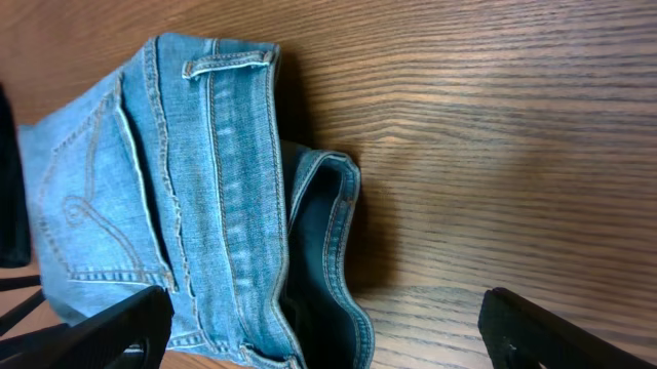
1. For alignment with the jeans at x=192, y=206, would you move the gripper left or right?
Left, that's it.
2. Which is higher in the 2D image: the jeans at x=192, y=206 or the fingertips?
The jeans at x=192, y=206 is higher in the 2D image.
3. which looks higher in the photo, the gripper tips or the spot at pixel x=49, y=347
In the photo, the gripper tips appear higher than the spot at pixel x=49, y=347.
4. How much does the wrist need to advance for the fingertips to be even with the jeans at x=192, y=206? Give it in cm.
Still 8.4 cm.
